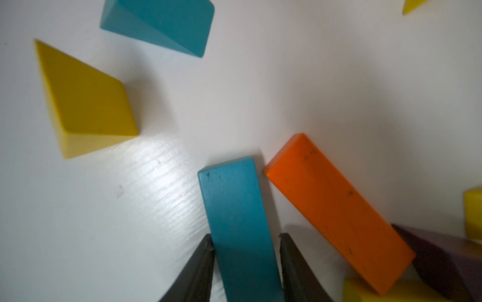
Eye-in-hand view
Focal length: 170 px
What lateral offset do the fingertips have to make up to be aligned with the orange bar near (x=336, y=209)? Report lengths in cm. Return JSON. Count right as positive.
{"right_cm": 4.9}

What is the Euclidean distance from the gripper fingertips to the teal bar near (x=234, y=209)? Report lengths in cm. Return JSON.
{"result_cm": 2.3}

In the image from the wrist camera, what shift lines the gripper up on the teal wedge near (x=162, y=23)? Report lengths in cm. Return JSON. Use signs: + is right and down.
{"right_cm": -4.0, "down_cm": -10.1}

Still short of the teal wedge near (x=162, y=23) after the jaws advance 8cm straight ahead? Return JSON.
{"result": false}

How deep is the orange bar near (x=336, y=209) relative to the fingertips, in the gripper's pointing direction? Report lengths in cm. Return JSON.
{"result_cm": 0.6}

